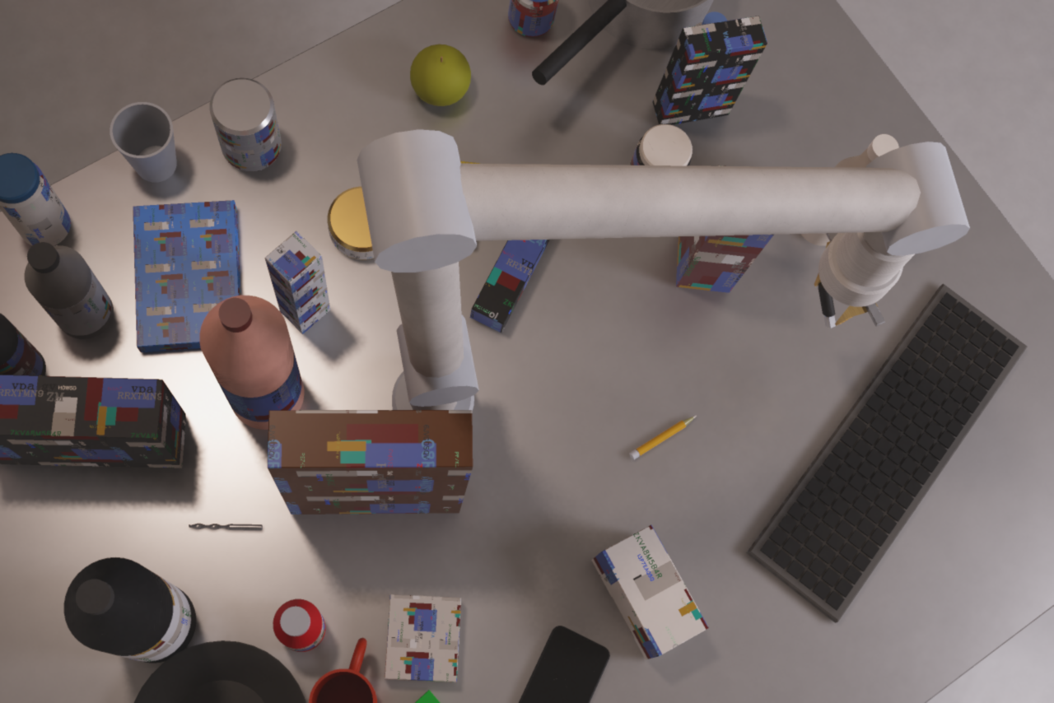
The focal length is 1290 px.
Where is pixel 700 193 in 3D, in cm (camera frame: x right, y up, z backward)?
(13.6, 12.4, -101.2)

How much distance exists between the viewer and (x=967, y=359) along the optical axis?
5.243 feet

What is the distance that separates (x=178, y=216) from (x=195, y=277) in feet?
0.261

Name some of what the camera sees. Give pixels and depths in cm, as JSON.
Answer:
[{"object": "pen", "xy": [660, 438], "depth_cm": 154.0}, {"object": "cup", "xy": [145, 138], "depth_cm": 156.7}]

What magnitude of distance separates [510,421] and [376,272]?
246 millimetres

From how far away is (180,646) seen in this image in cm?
139.8

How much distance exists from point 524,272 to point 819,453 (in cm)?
41.7

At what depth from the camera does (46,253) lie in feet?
4.399

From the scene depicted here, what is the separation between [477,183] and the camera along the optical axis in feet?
3.018

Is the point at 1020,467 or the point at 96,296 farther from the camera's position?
the point at 1020,467

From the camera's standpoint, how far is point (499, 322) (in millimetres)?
1532

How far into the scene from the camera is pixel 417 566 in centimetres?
147.9

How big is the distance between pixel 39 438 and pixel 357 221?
44.6 cm

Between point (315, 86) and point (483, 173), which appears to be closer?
point (483, 173)

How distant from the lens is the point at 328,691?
1428 mm

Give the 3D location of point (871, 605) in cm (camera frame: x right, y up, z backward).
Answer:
(40.6, -29.9, -151.8)

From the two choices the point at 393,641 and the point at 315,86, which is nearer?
the point at 393,641

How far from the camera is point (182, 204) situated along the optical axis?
60.89 inches
